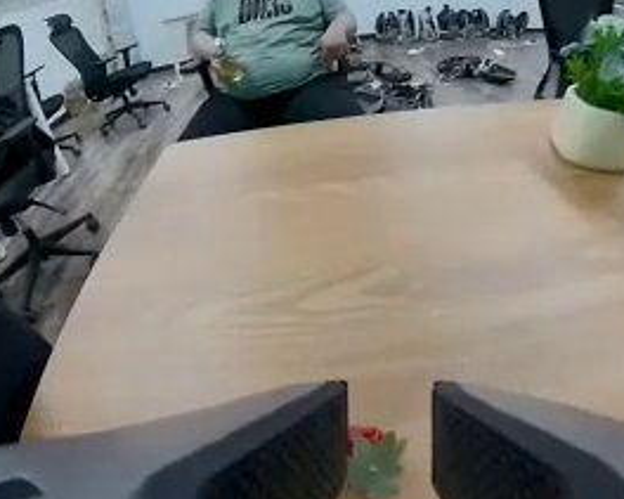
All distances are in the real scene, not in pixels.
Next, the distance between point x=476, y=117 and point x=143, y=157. As the crow flies, point x=476, y=117 to point x=143, y=157 is 235.9 centimeters.
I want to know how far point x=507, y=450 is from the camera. Along the camera's viewing axis, point x=507, y=450 is 7.1 centimeters out.
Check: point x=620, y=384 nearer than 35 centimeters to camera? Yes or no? Yes.
